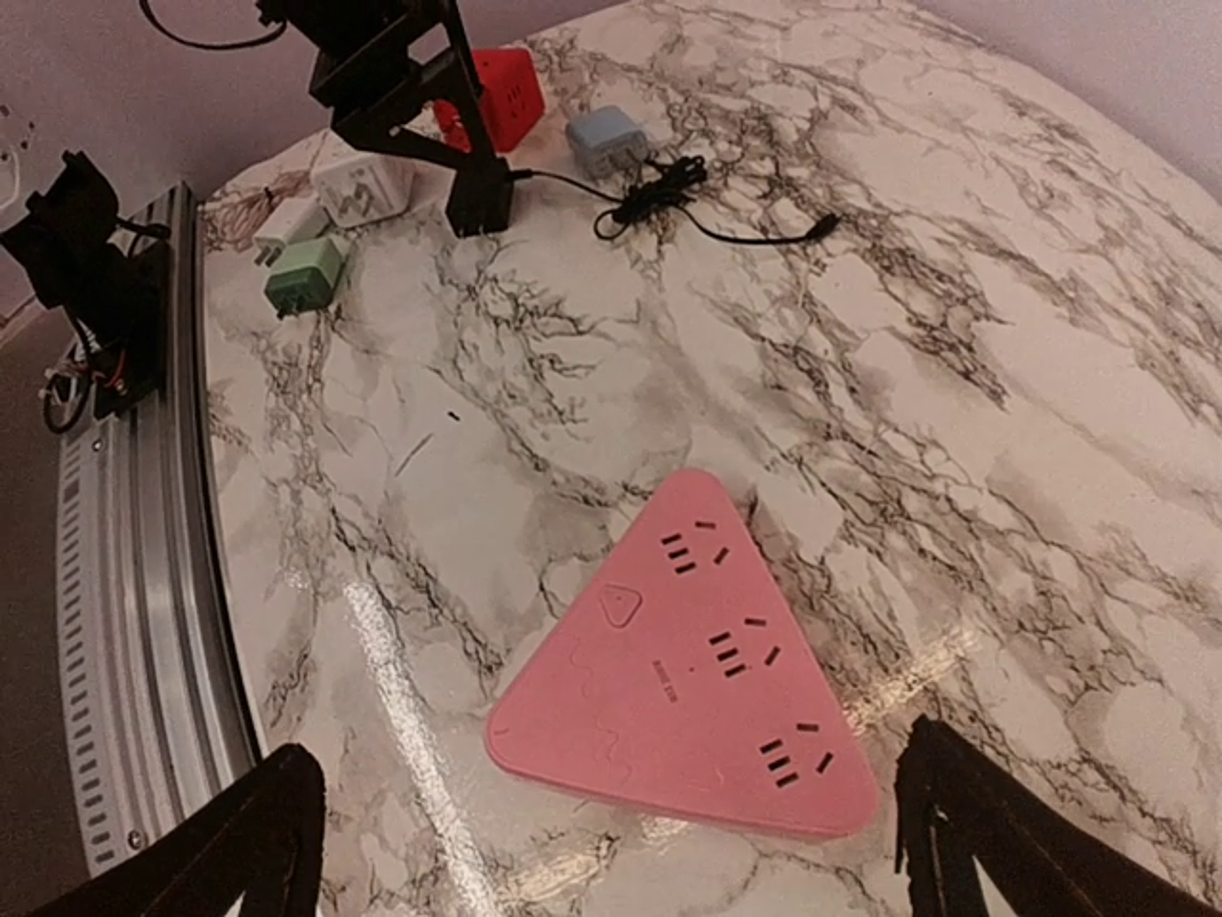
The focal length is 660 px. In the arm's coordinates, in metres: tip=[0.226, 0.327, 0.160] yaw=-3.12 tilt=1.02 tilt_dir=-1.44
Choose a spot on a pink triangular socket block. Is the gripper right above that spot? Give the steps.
Pink triangular socket block: pixel (676, 698)
Spot straight below the gripper: (663, 803)
Error right in the picture: about 0.005 m
Error up in the picture: about 0.035 m
Picture right, in the arm's axes = (cos(yaw), sin(yaw)) = (cos(-3.12), sin(-3.12)) = (-1.000, -0.022)
Picture up, in the arm's axes = (-sin(yaw), cos(yaw)) = (0.022, -1.000)
Move = error right * picture right + error up * picture up = 0.005 * (-1.000, -0.022) + 0.035 * (0.022, -1.000) = (-0.004, -0.035) m
Goal = tip + move = (0.226, 0.327) + (-0.004, -0.035) = (0.222, 0.292) m
Distance to move = sqrt((-0.004)^2 + (-0.035)^2) = 0.035 m
Lined up (within 0.02 m)? 0.035 >= 0.02, so no
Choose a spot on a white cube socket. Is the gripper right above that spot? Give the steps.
White cube socket: pixel (363, 190)
Spot straight below the gripper: (663, 803)
Error right in the picture: about -0.181 m
Error up in the picture: about 0.364 m
Picture right, in the arm's axes = (cos(yaw), sin(yaw)) = (cos(-3.12), sin(-3.12)) = (-1.000, -0.022)
Picture up, in the arm's axes = (-sin(yaw), cos(yaw)) = (0.022, -1.000)
Move = error right * picture right + error up * picture up = -0.181 * (-1.000, -0.022) + 0.364 * (0.022, -1.000) = (0.189, -0.360) m
Goal = tip + move = (0.226, 0.327) + (0.189, -0.360) = (0.415, -0.033) m
Distance to move = sqrt(0.189^2 + (-0.360)^2) = 0.407 m
Lined up (within 0.02 m)? 0.407 >= 0.02, so no
